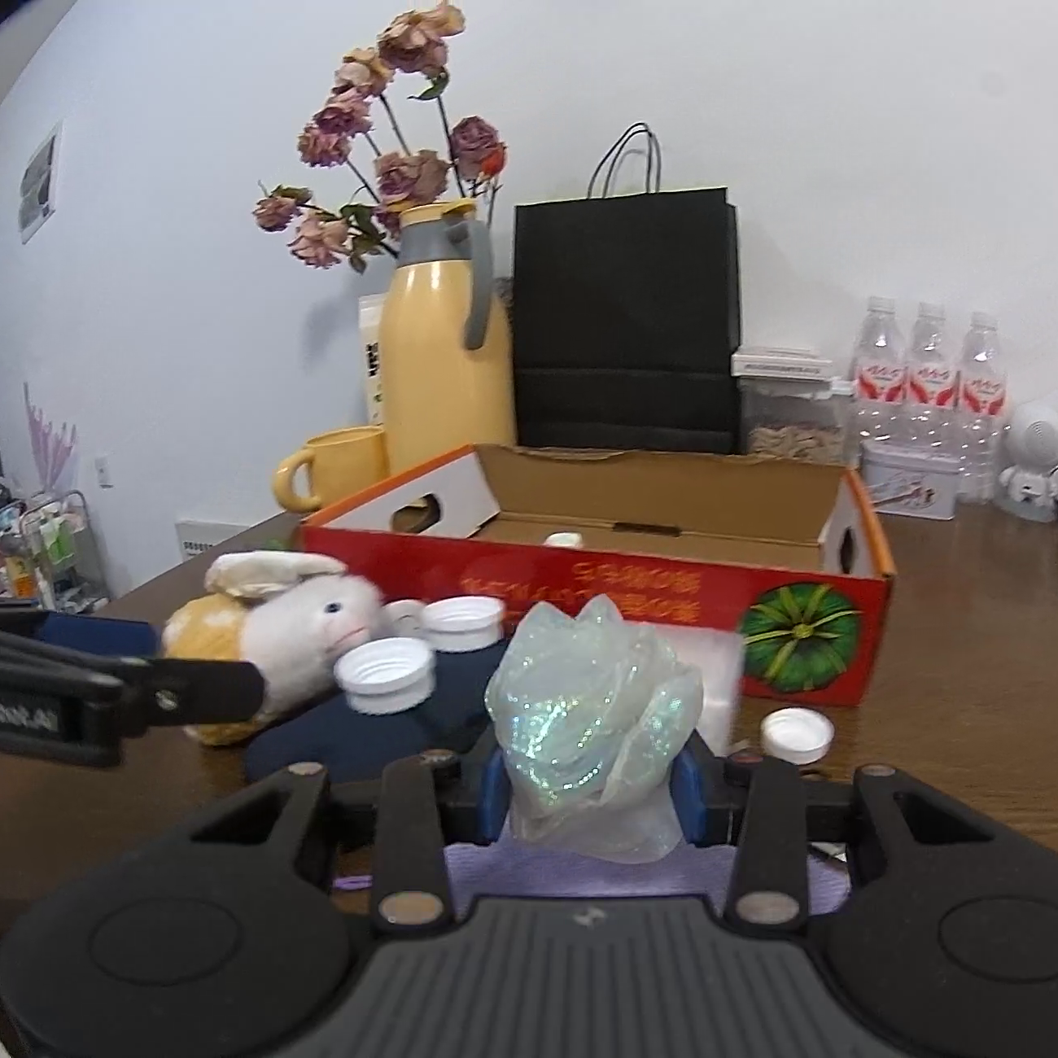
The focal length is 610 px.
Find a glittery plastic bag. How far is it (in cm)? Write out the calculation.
Position in the image: (592, 703)
Edges: (488, 709), (685, 741)
Size in pixels = sqrt((685 - 488)**2 + (741 - 709)**2) = 200 px
Actual size ~ 4.0 cm
Distance = focal length * actual size / size in pixels = 610 * 4.0 / 200 = 12.2 cm
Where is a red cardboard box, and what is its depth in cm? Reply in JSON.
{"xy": [764, 548], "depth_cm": 46.7}
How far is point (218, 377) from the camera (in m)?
0.957
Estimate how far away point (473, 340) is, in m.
0.519
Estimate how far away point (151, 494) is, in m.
1.168
